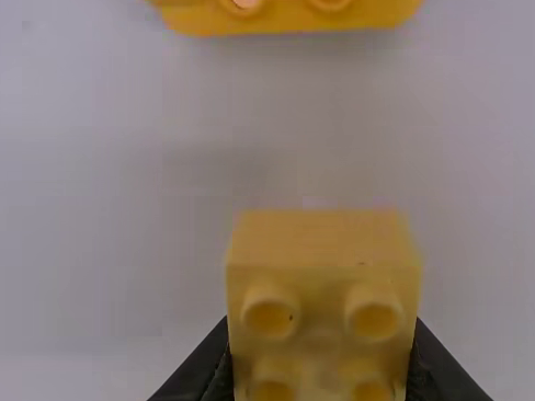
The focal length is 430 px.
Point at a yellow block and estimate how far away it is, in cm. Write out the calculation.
Location: (322, 244)
Edges: (227, 314), (417, 314)
Size in pixels = 417 - 227 = 190 px
Actual size ~ 3.4 cm
Depth = focal length * actual size / size in pixels = 430 * 3.4 / 190 = 7.7 cm
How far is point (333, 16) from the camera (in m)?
0.081
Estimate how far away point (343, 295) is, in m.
0.077
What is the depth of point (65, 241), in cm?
12.1
